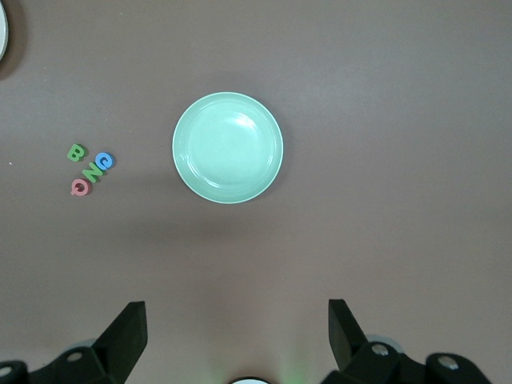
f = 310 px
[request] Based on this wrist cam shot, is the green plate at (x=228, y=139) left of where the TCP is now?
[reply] yes
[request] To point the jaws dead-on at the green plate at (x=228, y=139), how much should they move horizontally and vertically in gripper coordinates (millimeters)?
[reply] left 39 millimeters, up 110 millimeters
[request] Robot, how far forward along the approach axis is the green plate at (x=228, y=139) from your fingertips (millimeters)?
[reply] about 423 millimeters
